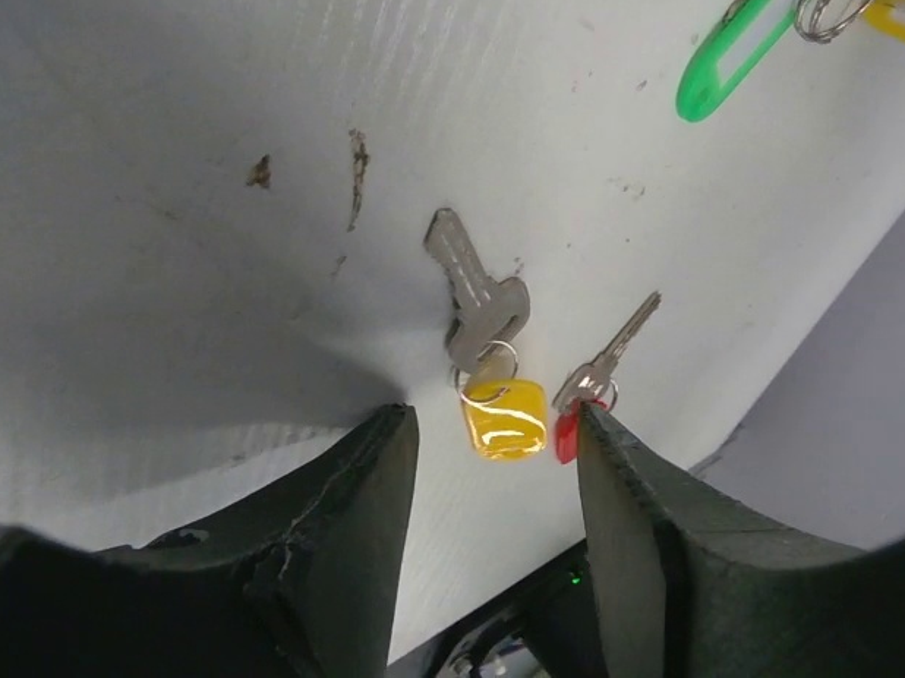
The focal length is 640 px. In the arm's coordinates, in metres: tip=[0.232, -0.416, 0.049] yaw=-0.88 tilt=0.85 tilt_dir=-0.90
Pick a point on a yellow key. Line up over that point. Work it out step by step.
Yellow key: pixel (501, 416)
Going straight down, the gripper lands at: (455, 384)
Offset right in the image ≈ 0.008 m
Offset up in the image ≈ -0.016 m
Image right, in the arm's axes = (cos(yaw), sin(yaw)) = (cos(-0.88), sin(-0.88)) = (0.637, -0.771)
Image up, in the arm's axes = (-sin(yaw), cos(yaw)) = (0.771, 0.637)
Move = offset right * image right + offset up * image up = 0.008 * (0.637, -0.771) + (-0.016) * (0.771, 0.637) = (-0.007, -0.016) m
New position = tip + move = (0.232, -0.416) + (-0.007, -0.016) = (0.225, -0.432) m
Length of the move = sqrt((-0.007)^2 + (-0.016)^2) = 0.017 m
Already lined up (within 0.02 m)? 0.017 < 0.02, so yes
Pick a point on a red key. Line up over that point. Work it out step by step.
Red key: pixel (598, 374)
Going straight down, the gripper lands at: (455, 384)
Offset right in the image ≈ 0.062 m
Offset up in the image ≈ -0.055 m
Image right, in the arm's axes = (cos(yaw), sin(yaw)) = (cos(-0.88), sin(-0.88)) = (0.637, -0.771)
Image up, in the arm's axes = (-sin(yaw), cos(yaw)) = (0.771, 0.637)
Move = offset right * image right + offset up * image up = 0.062 * (0.637, -0.771) + (-0.055) * (0.771, 0.637) = (-0.003, -0.083) m
New position = tip + move = (0.232, -0.416) + (-0.003, -0.083) = (0.229, -0.499) m
Length of the move = sqrt((-0.003)^2 + (-0.083)^2) = 0.083 m
Already lined up (within 0.02 m)? 0.083 >= 0.02, so no
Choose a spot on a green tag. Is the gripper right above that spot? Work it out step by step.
Green tag: pixel (731, 49)
Going straight down, the gripper lands at: (455, 384)
Offset right in the image ≈ 0.085 m
Offset up in the image ≈ 0.056 m
Image right, in the arm's axes = (cos(yaw), sin(yaw)) = (cos(-0.88), sin(-0.88)) = (0.637, -0.771)
Image up, in the arm's axes = (-sin(yaw), cos(yaw)) = (0.771, 0.637)
Move = offset right * image right + offset up * image up = 0.085 * (0.637, -0.771) + 0.056 * (0.771, 0.637) = (0.097, -0.030) m
New position = tip + move = (0.232, -0.416) + (0.097, -0.030) = (0.329, -0.446) m
Length of the move = sqrt(0.097^2 + (-0.030)^2) = 0.102 m
Lined up (within 0.02 m)? 0.102 >= 0.02, so no
